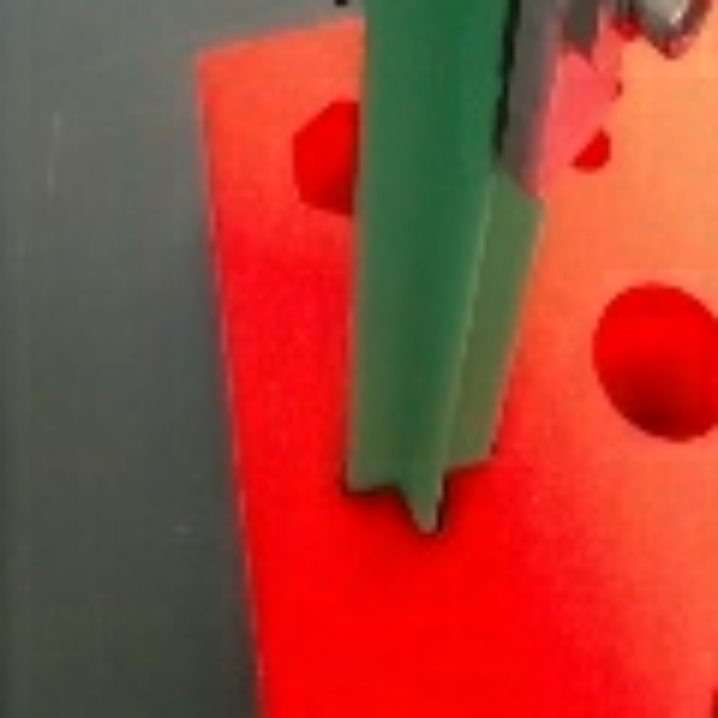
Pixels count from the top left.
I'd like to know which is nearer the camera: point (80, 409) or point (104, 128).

Point (80, 409), I think.

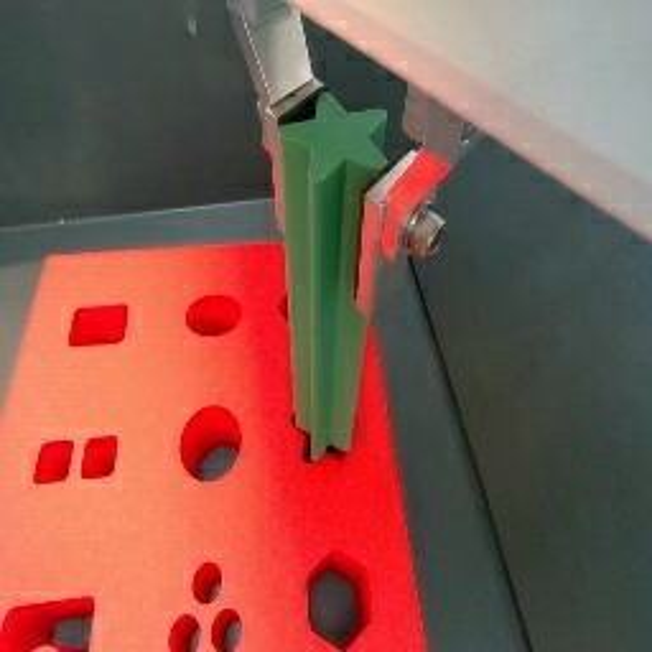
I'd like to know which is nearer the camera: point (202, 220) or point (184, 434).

Point (184, 434), I think.

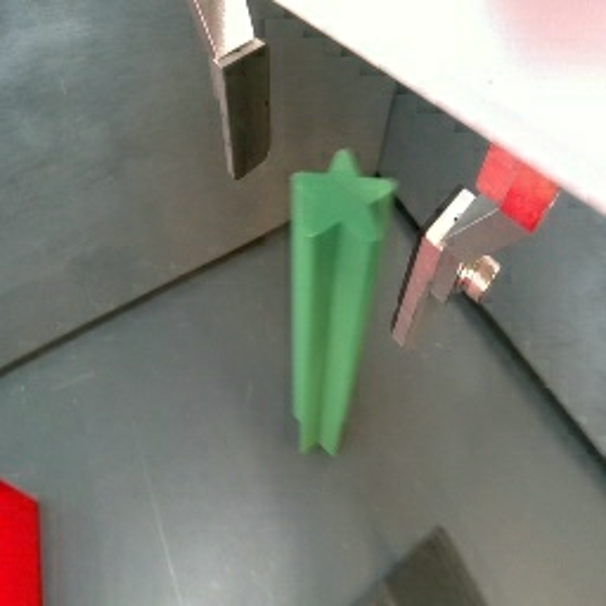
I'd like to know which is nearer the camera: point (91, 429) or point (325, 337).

Point (325, 337), I think.

